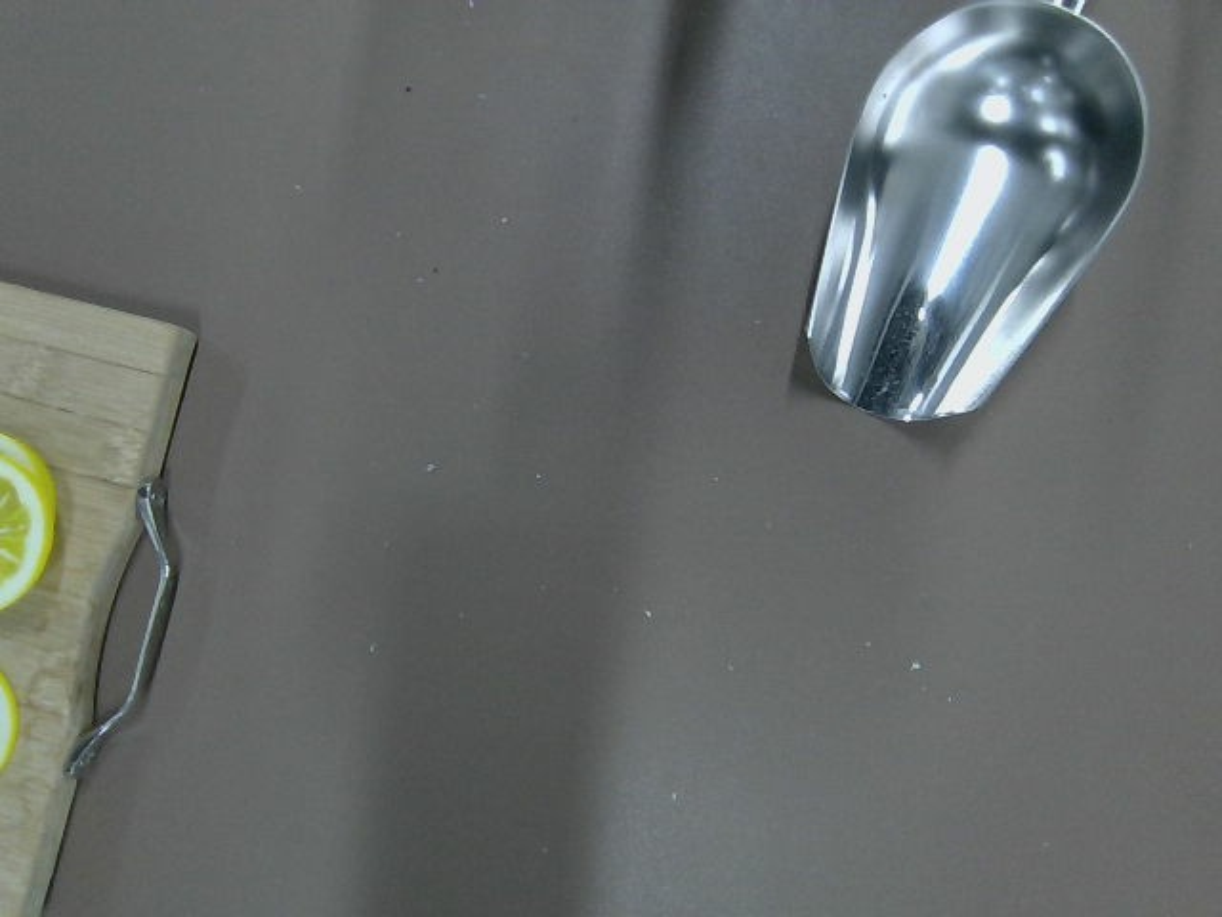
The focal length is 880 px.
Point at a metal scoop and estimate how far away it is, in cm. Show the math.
Position in the image: (974, 211)
Endpoints: (855, 130), (1078, 278)
Size in the image = sqrt((1078 - 855)**2 + (278 - 130)**2) = 268 px
Real size ~ 9.6 cm
Depth = focal length * real size / size in the image = 880 * 9.6 / 268 = 31.5 cm
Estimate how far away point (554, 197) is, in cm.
35.7
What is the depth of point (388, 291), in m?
0.36
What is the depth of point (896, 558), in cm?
34.1
